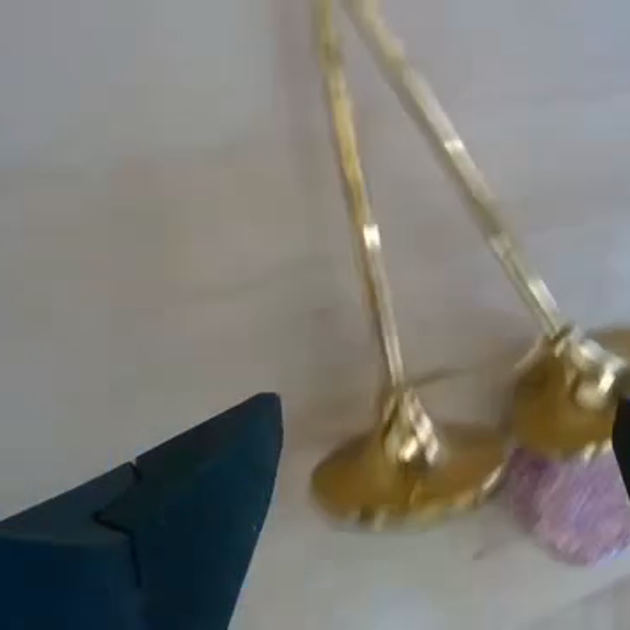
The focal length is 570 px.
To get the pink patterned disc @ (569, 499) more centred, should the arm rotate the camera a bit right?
yes
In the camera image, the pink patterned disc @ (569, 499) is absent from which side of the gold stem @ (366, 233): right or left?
left
